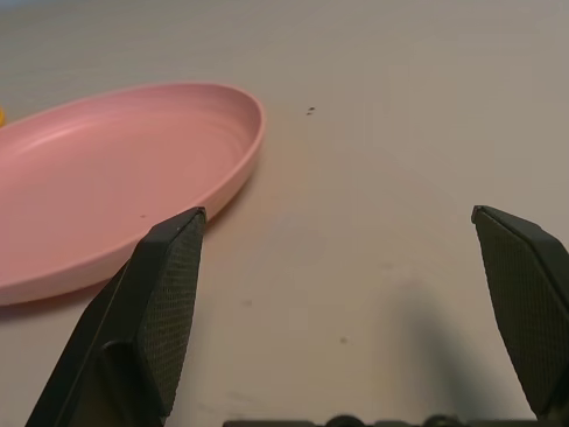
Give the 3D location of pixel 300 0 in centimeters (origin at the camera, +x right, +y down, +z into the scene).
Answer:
(1.8, -24.7, 52.2)

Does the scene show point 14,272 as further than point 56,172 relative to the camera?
No

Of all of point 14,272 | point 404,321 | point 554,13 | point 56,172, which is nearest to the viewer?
point 404,321

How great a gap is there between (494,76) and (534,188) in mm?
125

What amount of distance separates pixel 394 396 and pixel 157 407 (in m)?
0.079

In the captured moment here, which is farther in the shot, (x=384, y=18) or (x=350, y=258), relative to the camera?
(x=384, y=18)

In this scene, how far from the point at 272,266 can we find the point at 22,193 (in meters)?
0.162

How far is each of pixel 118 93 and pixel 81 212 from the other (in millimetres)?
120

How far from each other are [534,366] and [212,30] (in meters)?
0.468

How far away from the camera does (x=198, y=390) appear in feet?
0.498

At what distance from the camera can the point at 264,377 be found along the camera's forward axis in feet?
0.497

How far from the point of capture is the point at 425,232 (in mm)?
194

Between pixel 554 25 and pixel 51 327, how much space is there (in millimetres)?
395

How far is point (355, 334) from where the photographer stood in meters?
0.160

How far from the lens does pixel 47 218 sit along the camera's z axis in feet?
0.783

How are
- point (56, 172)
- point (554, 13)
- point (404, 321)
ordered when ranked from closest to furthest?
point (404, 321)
point (56, 172)
point (554, 13)

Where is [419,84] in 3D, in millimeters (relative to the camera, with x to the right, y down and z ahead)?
(92, -88, 305)

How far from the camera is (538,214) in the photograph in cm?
19.1

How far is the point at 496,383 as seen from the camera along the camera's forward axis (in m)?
0.138

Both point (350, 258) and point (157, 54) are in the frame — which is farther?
point (157, 54)

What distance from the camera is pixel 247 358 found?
0.159 metres

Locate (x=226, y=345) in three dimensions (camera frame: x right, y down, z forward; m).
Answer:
(-0.020, 0.046, 0.164)

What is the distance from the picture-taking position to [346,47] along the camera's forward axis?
0.381 metres
